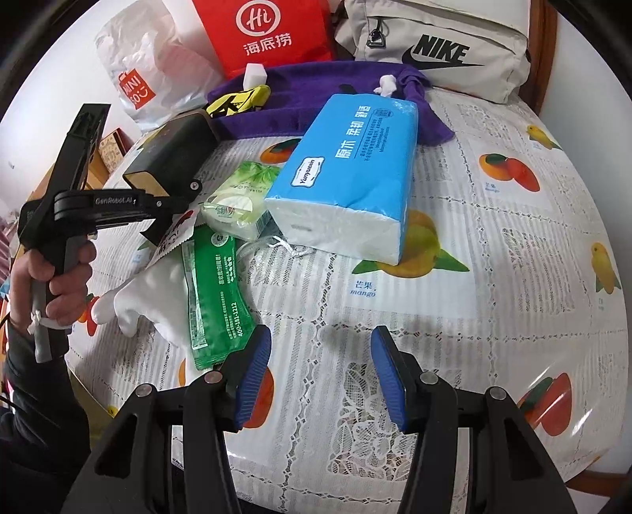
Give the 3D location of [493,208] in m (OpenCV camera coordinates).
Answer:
(0.160, -0.056, 0.180)

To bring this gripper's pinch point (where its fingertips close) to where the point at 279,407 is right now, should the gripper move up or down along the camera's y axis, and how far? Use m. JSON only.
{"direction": "down", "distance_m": 0.055}

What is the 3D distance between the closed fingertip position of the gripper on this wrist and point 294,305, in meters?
0.047

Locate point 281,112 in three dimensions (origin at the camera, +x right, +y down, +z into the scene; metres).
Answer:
(-0.046, -0.184, 0.242)

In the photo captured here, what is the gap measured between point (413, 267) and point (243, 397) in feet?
0.467

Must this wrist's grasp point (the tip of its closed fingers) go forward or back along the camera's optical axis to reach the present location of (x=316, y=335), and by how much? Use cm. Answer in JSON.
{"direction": "forward", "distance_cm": 3.0}

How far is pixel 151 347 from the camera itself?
17.4 cm

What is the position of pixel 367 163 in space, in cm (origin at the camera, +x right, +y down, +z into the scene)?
(3.0, -6.8, 14.3)

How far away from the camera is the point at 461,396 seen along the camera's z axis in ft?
0.215

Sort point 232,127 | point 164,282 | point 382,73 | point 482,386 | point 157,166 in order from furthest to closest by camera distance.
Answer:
point 382,73
point 232,127
point 157,166
point 164,282
point 482,386

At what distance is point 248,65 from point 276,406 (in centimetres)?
51.2

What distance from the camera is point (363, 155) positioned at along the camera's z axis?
0.147 m

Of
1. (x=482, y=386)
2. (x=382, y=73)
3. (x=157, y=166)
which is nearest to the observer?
(x=482, y=386)

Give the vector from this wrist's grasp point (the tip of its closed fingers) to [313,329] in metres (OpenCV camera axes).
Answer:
(-0.006, 0.004, 0.032)

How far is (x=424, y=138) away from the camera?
224mm

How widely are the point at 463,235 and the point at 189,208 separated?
11.16 inches

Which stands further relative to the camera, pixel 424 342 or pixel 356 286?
pixel 356 286

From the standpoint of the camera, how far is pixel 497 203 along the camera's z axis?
0.182 meters

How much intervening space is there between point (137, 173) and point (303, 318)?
0.836 ft

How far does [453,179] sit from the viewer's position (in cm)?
20.0

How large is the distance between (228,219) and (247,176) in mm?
52

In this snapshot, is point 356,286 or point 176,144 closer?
point 356,286

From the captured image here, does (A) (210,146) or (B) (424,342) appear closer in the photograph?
(B) (424,342)

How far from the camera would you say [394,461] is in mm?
111

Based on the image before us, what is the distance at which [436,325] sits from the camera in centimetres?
14.8

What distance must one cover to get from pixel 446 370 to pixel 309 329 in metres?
0.098

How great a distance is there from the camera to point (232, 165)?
263 millimetres
